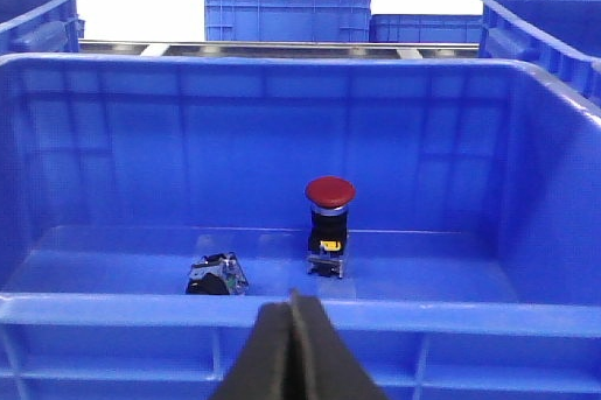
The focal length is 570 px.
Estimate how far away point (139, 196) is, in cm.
49.8
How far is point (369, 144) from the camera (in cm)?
46.7
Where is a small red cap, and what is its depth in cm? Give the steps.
Pixel: (328, 193)
Edges: (306, 192), (355, 192)
Apparent size = 355 - 306 = 49 px
True size ≈ 3.6 cm
Depth = focal length · true size / apparent size = 570 · 3.6 / 49 = 41.9 cm
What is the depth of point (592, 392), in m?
0.188
